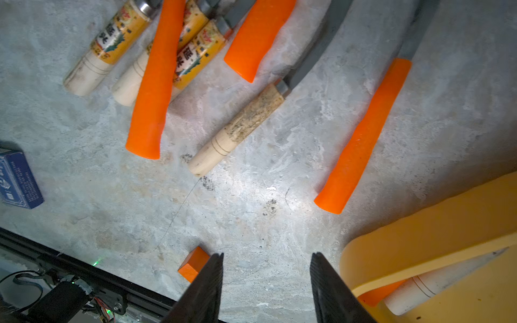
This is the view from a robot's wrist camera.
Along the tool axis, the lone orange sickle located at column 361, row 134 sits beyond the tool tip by 9.6 cm.
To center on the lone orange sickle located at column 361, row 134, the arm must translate right.
